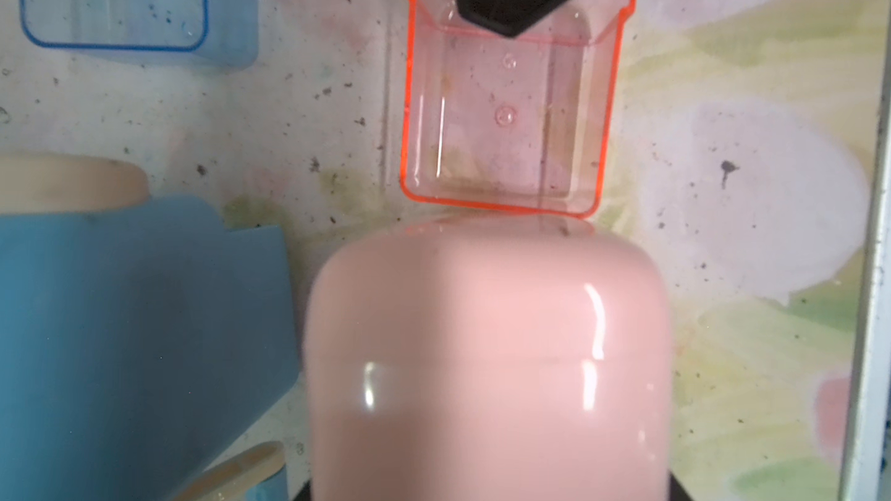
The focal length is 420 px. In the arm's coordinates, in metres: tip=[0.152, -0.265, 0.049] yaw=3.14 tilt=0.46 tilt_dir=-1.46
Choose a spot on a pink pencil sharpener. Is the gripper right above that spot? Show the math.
Pink pencil sharpener: pixel (485, 369)
Spot straight below the gripper: (498, 378)
Error right in the picture ≈ 0.002 m
Error up in the picture ≈ 0.032 m
Picture right, in the arm's axes = (cos(yaw), sin(yaw)) = (cos(3.14), sin(3.14)) = (-1.000, 0.002)
Picture up, in the arm's axes = (-sin(yaw), cos(yaw)) = (-0.002, -1.000)
Move = error right · picture right + error up · picture up = 0.002 · (-1.000, 0.002) + 0.032 · (-0.002, -1.000) = (-0.002, -0.032) m
Goal = tip + move = (0.152, -0.265) + (-0.002, -0.032) = (0.150, -0.297) m
Distance to move = √((-0.002)² + (-0.032)²) = 0.032 m
Lined up (within 0.02 m)? 0.032 ≥ 0.02, so no
